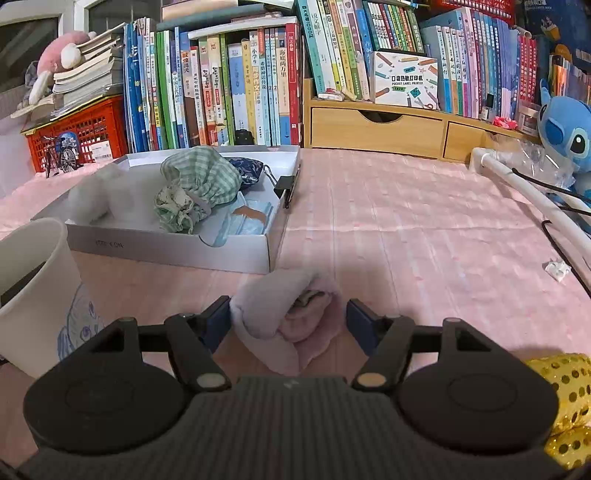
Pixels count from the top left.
Query: Give the 3D distance separating the green checked pouch at pixel (199, 185) and the rolled pink cloth at pixel (291, 314). No need to be exact. Tell me briefly.
Result: The distance is about 161mm.
Query: How far is the rolled pink cloth at pixel (291, 314) from where the picture was taken? No need to be exact. Tell me briefly.
Result: It's roughly 127mm from the lens.
Query: How far from the camera would you say the green checked pouch at pixel (199, 185) is? No need to be exact. Tell me briefly.
Result: Roughly 236mm from the viewpoint.
Query: Estimate how far the surface at (295, 26) lies from the surface at (250, 192) in the physical scene. No need to be exact. Tell me briefly.
Result: Roughly 305mm.
